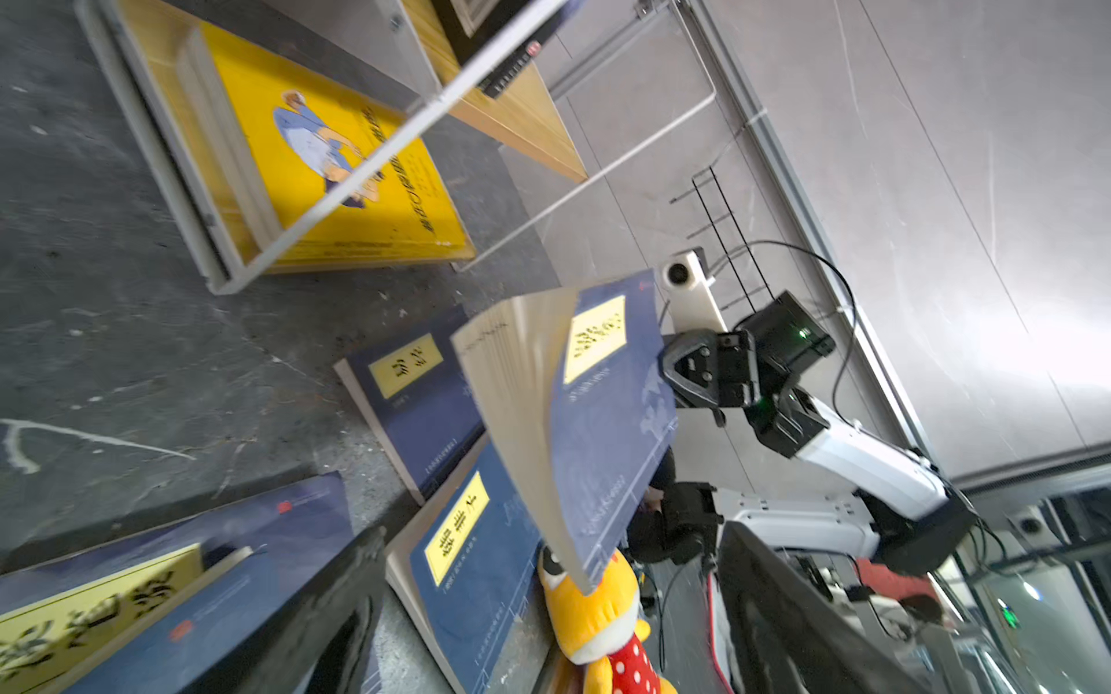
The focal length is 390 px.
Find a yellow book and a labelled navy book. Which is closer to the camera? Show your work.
Yellow book: pixel (291, 131), depth ≈ 28.6 cm
Labelled navy book: pixel (557, 353), depth ≈ 17.4 cm
Depths: 17.4 < 28.6
Answer: labelled navy book
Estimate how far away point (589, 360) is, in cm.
20.7
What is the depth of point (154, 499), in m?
0.198
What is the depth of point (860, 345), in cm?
71.9
